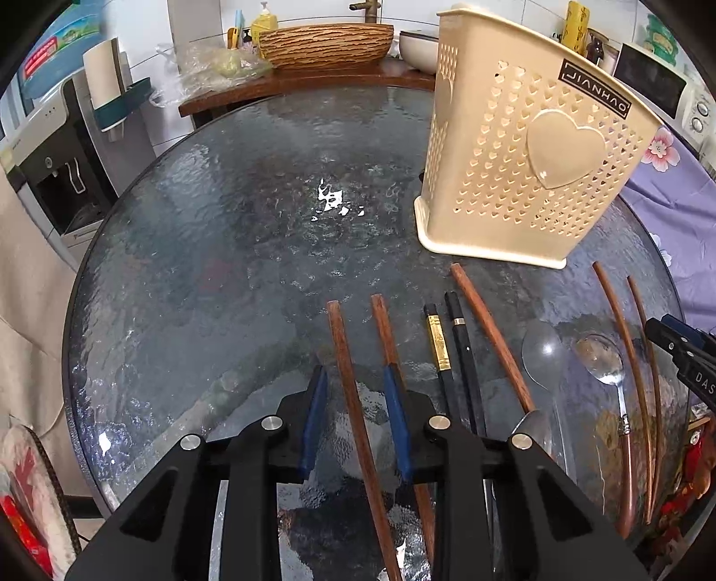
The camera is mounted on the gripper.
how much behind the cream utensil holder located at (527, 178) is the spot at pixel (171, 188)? 0.115 metres
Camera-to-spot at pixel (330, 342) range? 0.152 metres
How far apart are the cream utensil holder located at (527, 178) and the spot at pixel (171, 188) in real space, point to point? 0.335 metres
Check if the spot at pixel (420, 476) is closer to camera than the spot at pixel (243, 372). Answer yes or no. Yes
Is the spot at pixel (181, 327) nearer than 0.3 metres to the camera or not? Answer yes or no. Yes
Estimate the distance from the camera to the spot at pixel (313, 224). 0.201 metres
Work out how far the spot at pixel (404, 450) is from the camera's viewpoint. 0.070 metres
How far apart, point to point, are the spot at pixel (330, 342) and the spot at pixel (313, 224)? 0.097 metres
